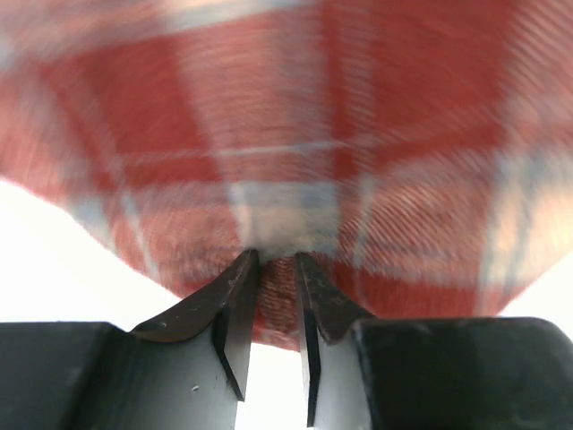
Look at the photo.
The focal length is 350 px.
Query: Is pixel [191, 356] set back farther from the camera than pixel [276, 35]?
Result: No
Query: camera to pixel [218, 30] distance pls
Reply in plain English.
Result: Around 10.2 centimeters.
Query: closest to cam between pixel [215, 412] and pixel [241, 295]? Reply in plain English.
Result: Pixel [215, 412] is in front.
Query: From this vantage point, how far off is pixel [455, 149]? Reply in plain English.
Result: 10.5 centimeters.
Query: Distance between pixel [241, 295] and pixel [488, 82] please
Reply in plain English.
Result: I get 9.6 centimeters.
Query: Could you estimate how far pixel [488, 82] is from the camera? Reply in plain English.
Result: I'd estimate 9.6 centimeters.
